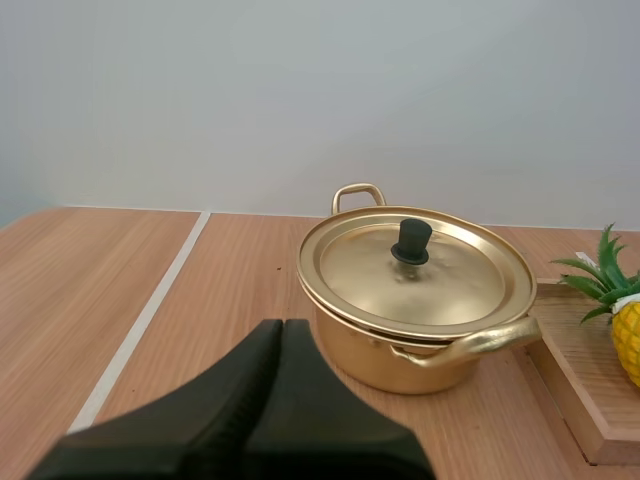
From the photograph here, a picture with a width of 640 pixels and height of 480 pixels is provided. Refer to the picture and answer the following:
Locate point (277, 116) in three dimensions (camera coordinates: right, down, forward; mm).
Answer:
(-55, -135, 433)

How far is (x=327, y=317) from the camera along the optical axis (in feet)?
0.843

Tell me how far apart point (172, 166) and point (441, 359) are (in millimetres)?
384

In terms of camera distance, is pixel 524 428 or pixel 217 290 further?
pixel 217 290

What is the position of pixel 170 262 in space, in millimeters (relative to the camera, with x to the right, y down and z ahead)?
(-161, 26, 400)

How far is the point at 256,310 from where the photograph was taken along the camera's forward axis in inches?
13.48

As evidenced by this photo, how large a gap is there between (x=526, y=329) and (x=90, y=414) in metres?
0.271

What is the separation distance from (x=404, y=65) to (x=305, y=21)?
4.32 inches

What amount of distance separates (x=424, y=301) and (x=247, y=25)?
32.0 cm

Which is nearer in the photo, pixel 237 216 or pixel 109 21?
pixel 109 21

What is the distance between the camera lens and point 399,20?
0.381m

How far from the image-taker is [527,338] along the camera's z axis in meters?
0.202

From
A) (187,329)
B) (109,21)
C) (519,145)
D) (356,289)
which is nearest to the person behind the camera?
(356,289)

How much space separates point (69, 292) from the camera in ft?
1.156

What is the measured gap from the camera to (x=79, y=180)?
47.6cm

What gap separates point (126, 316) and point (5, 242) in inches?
8.26

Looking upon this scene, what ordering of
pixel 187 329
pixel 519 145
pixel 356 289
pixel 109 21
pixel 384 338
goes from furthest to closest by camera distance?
pixel 519 145, pixel 109 21, pixel 187 329, pixel 356 289, pixel 384 338

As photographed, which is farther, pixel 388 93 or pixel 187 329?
pixel 388 93

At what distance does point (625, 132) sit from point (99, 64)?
0.582 m

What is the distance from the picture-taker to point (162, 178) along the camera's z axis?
47.3cm

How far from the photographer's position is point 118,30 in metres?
0.388

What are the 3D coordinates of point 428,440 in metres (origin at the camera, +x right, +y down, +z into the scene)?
(0.064, 0.128, 0.243)

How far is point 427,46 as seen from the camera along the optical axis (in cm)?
39.3
